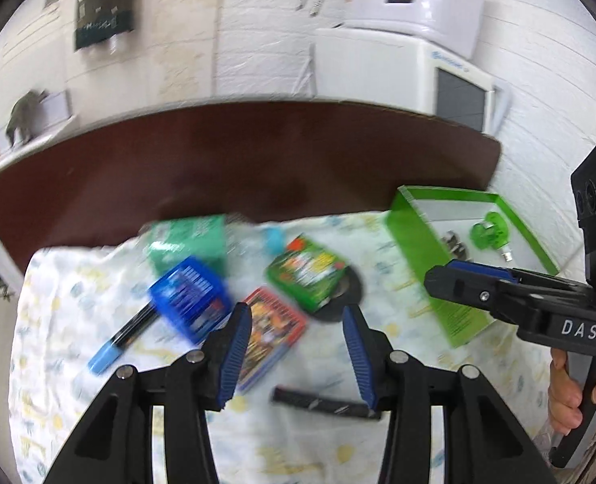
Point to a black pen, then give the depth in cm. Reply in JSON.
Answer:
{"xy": [323, 402], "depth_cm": 16.3}

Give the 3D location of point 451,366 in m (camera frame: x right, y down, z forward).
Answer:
(0.161, 0.130, 0.199)

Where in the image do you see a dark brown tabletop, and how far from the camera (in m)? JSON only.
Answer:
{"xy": [238, 157], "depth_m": 0.221}

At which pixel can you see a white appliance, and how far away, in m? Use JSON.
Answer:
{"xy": [440, 75], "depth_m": 0.252}

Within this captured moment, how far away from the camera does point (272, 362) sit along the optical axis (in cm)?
18.8

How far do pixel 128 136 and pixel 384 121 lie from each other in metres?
0.255

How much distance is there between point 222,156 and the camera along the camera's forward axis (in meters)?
0.215

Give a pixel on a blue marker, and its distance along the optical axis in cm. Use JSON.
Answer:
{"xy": [118, 341], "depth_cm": 17.0}

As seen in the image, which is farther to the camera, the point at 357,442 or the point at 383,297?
the point at 383,297

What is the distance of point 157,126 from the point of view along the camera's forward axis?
0.173 m

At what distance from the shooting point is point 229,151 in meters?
0.213

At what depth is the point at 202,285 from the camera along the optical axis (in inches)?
7.23

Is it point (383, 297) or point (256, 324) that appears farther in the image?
point (383, 297)

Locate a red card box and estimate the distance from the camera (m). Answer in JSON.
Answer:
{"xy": [271, 338], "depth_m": 0.195}

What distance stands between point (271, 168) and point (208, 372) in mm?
205

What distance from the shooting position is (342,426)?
6.23 inches

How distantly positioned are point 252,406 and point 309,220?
0.705 feet

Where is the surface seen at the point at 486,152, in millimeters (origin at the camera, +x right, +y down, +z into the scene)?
(317, -154, 308)

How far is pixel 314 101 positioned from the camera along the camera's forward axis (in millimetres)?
202

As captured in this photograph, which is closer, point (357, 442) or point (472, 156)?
point (357, 442)

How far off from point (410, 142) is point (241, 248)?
0.230 meters

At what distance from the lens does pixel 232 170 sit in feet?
0.748

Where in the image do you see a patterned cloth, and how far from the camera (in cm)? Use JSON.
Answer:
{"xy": [283, 458], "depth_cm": 13.6}
